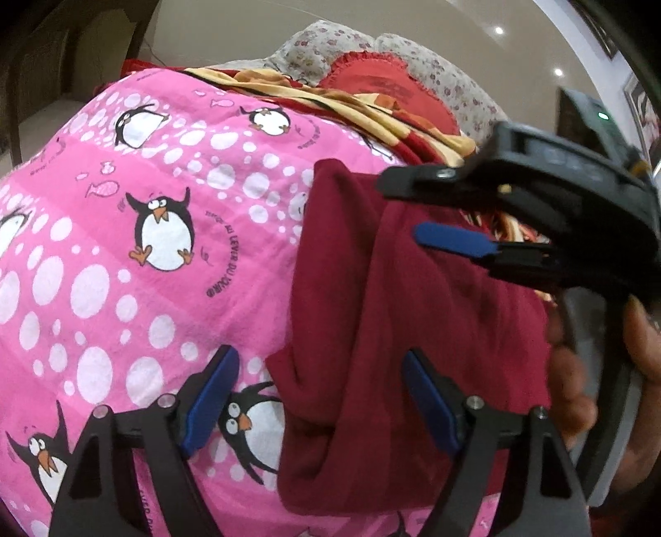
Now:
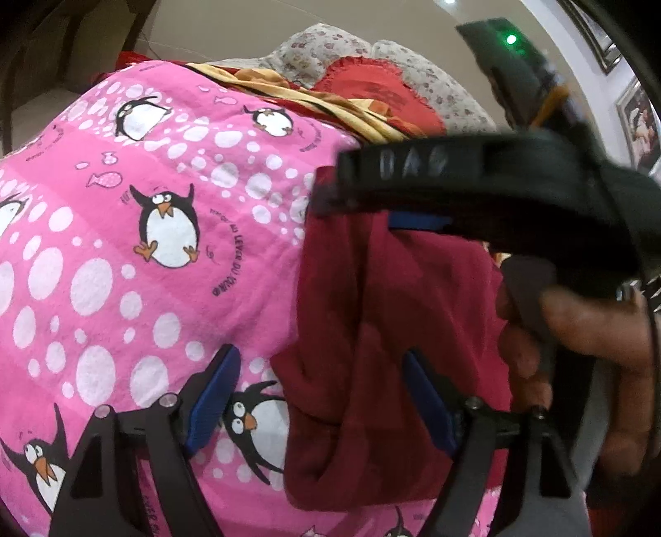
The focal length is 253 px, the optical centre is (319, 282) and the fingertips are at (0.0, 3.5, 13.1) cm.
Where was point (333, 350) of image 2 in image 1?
[330, 350]
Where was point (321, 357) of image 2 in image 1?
[317, 359]
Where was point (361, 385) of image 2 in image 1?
[359, 389]
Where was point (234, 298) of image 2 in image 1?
[228, 298]
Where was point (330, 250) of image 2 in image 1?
[330, 248]
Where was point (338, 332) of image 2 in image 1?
[336, 332]
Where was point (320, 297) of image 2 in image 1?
[317, 295]
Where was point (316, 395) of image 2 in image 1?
[309, 396]
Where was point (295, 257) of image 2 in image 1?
[293, 256]
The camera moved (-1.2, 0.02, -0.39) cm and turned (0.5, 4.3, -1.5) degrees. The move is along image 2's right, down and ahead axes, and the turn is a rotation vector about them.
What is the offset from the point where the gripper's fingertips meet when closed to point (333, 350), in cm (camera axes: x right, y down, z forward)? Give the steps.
Match in image 1: (330, 350)
Lens distortion: small
With the camera's turn undone = (330, 350) rotated by (-0.5, -4.3, 1.5) degrees = (309, 352)
Shift in x = 309 − 333 = -24 px
Pixels from centre = 309 − 319 = -10 px
Depth = (focal length × move right − pixels from centre × move ahead) / shift = (253 × (-1.2) − (-10) × (-0.39)) / (-24) = (-303.6 − 3.9) / (-24) = -307.5 / (-24) = 12.8 cm
Right of the camera = (x − centre x) × depth / focal length = (333 − 319) × 12.8 / 253 = 0.7 cm
Down from the camera = (y − centre y) × depth / focal length = (350 − 282) × 12.8 / 253 = 3.4 cm
From the fingertips = (right, down, depth) − fingertips = (0.7, 3.4, 12.8) − (0.0, 3.5, 13.1) = (0.7, -0.1, -0.3) cm
Between the fingers? yes
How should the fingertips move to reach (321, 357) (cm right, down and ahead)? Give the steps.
Match in image 1: (317, 359)
Lens distortion: small
With the camera's turn undone = (317, 359) rotated by (-0.5, -4.3, 1.5) degrees = (296, 361)
Shift in x = 296 − 321 = -25 px
Pixels from centre = 296 − 319 = -23 px
Depth = (focal length × move right − pixels from centre × move ahead) / shift = (253 × (-1.2) − (-23) × (-0.39)) / (-25) = (-303.6 − 8.97) / (-25) = -312.57 / (-25) = 12.5 cm
Right of the camera = (x − centre x) × depth / focal length = (321 − 319) × 12.5 / 253 = 0.1 cm
Down from the camera = (y − centre y) × depth / focal length = (357 − 282) × 12.5 / 253 = 3.7 cm
From the fingertips = (right, down, depth) − fingertips = (0.1, 3.7, 12.5) − (0.0, 3.5, 13.1) = (0.1, 0.2, -0.6) cm
Between the fingers? yes
